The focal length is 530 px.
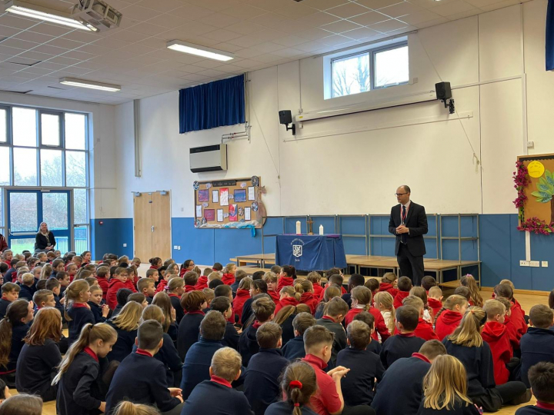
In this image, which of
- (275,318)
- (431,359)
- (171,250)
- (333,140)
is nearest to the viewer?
(431,359)

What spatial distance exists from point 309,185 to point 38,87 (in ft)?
25.7

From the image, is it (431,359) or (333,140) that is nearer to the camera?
(431,359)

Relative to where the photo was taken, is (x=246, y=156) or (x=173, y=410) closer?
(x=173, y=410)

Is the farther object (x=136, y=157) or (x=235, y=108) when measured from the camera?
(x=136, y=157)

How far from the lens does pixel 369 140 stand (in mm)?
10807

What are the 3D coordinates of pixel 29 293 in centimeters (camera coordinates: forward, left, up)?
(659, 308, -108)

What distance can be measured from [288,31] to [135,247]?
29.4ft

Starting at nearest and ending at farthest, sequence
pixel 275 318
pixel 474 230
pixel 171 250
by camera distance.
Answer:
pixel 275 318, pixel 474 230, pixel 171 250

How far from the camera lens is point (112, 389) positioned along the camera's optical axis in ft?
10.0

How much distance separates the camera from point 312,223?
1175 centimetres

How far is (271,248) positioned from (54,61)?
21.2 feet

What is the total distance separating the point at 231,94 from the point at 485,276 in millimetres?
7499

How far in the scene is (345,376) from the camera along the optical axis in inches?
132

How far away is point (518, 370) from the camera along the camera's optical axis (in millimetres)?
4233

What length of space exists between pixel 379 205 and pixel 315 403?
316 inches

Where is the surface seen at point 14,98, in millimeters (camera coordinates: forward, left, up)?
(14529, 7222, 2993)

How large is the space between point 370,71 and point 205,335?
8.65 meters

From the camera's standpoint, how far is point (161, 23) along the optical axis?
9389 mm

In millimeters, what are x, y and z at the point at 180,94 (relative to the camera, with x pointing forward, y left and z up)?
(14594, 2668, 3115)

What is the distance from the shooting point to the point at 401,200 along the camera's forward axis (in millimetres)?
7292

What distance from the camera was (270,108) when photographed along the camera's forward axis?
41.3 ft

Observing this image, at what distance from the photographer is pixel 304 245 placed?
9670mm
